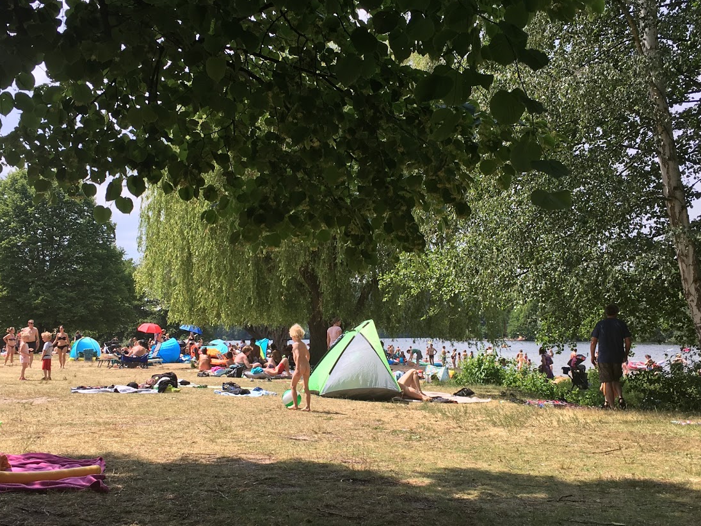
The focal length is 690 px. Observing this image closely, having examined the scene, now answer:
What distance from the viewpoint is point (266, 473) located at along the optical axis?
665 cm

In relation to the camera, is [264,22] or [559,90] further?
[559,90]

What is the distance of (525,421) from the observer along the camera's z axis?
1080 centimetres

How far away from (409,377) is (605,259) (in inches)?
196

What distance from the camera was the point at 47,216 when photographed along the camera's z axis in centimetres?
4663

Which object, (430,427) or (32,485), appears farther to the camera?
(430,427)

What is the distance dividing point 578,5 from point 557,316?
11.4 meters

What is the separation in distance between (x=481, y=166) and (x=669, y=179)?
9.31m

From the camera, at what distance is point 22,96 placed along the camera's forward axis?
477 centimetres

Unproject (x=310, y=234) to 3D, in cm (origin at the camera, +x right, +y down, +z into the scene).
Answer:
(-34, -24, 588)

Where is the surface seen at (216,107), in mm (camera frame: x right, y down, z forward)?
(-804, -923, 4165)

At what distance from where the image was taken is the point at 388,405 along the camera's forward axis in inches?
540

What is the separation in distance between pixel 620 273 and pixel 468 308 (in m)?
10.9

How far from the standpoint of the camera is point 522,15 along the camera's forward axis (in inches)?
116

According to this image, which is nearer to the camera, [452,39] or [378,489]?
[452,39]

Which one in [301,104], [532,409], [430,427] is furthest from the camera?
[532,409]

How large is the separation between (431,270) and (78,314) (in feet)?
117

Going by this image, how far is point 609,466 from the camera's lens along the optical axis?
7170 mm

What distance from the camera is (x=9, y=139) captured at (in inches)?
201

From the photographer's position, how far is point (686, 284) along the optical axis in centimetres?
1258

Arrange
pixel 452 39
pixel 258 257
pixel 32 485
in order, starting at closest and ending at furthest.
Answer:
pixel 452 39 → pixel 32 485 → pixel 258 257

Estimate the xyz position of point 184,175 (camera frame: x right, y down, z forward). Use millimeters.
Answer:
(-1289, -674, 5395)

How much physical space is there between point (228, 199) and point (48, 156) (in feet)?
4.64
